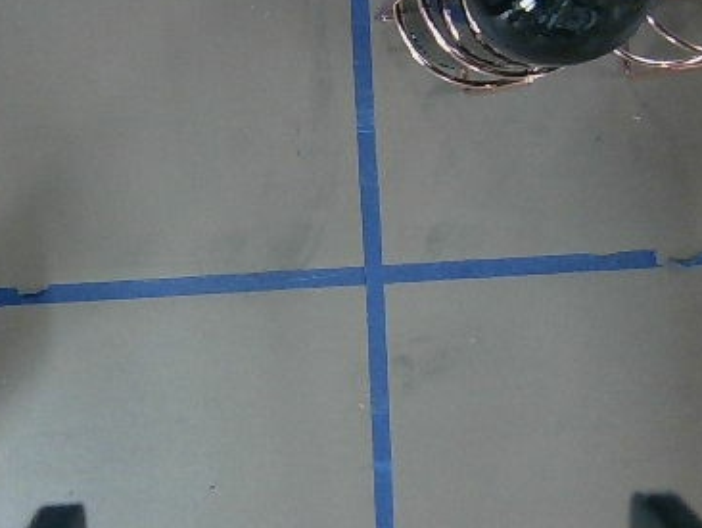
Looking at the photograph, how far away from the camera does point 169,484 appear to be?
487 mm

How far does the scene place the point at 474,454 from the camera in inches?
19.71

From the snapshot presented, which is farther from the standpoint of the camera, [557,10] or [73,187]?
[73,187]

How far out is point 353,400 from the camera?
19.31 inches

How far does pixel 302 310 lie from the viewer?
481mm

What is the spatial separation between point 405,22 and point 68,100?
0.182 meters

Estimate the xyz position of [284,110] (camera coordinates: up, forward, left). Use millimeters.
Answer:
(82, 466, 35)

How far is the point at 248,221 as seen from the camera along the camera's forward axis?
0.472 metres

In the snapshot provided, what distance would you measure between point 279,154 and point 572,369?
0.198 meters

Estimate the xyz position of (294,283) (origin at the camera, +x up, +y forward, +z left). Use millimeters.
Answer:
(-10, 479, 31)

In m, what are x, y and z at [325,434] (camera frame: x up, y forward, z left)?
(-0.092, 0.491, 0.014)

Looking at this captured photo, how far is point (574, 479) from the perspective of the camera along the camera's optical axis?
0.508m

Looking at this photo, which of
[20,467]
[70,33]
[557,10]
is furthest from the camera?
[20,467]

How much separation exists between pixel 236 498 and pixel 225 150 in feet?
0.618

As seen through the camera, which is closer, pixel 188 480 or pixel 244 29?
pixel 244 29

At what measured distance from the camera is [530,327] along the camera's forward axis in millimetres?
494

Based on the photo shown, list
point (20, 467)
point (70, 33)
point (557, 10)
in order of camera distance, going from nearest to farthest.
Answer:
1. point (557, 10)
2. point (70, 33)
3. point (20, 467)

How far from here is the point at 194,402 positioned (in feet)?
1.583

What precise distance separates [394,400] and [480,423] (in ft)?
0.161

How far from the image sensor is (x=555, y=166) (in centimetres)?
48.4

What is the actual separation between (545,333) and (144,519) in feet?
0.787

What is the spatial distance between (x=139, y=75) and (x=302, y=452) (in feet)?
0.724

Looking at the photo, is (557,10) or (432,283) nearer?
(557,10)
